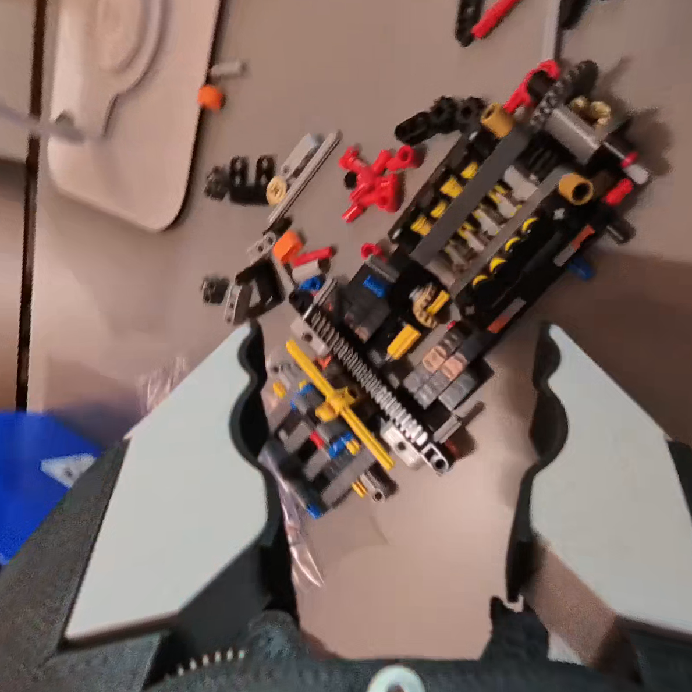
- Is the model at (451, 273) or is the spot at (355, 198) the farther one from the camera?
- The spot at (355, 198).
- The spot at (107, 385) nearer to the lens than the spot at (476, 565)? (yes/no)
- No.
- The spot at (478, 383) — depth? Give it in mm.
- 181 millimeters.
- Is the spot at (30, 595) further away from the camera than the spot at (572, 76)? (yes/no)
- No.
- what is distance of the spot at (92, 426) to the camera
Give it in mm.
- 380 millimeters.
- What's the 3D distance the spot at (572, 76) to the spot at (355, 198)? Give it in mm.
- 101 millimeters.
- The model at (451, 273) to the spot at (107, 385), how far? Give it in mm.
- 289 millimeters.
